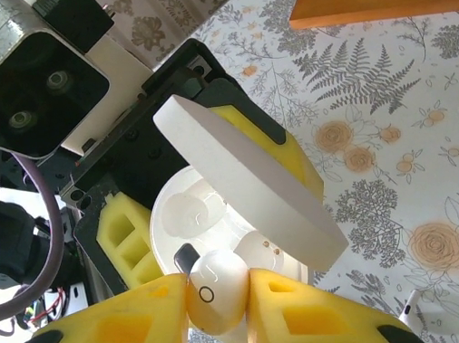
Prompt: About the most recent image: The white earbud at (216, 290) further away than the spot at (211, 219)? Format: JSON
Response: {"result": false}

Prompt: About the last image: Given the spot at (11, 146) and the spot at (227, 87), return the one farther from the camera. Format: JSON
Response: {"result": "spot at (227, 87)"}

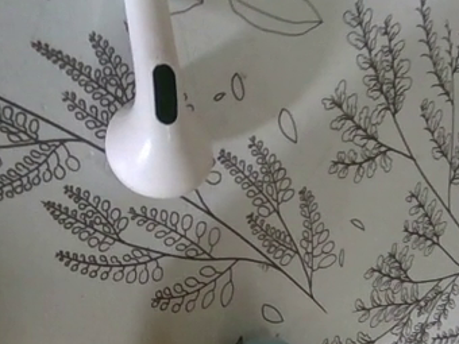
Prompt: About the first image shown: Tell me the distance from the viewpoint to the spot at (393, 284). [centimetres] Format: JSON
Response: {"result_cm": 30.5}

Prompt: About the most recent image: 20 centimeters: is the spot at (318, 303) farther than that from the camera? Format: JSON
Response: {"result": false}

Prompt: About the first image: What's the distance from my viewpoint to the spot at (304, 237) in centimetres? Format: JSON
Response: {"result_cm": 7.3}

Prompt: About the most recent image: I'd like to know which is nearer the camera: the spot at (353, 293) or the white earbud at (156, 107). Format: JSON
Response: {"result": "white earbud at (156, 107)"}

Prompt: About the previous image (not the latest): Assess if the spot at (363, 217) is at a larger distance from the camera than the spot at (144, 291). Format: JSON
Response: {"result": true}

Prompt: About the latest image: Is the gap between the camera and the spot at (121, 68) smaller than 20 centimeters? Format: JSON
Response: {"result": true}

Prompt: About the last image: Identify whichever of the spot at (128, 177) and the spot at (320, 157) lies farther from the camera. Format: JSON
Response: {"result": "spot at (320, 157)"}

